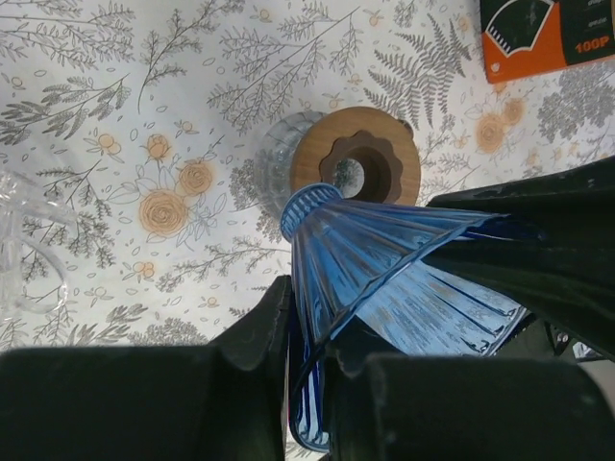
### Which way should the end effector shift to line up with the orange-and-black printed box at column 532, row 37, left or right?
Hmm, right.

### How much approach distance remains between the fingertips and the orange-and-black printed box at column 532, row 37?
That'd be 291 mm.

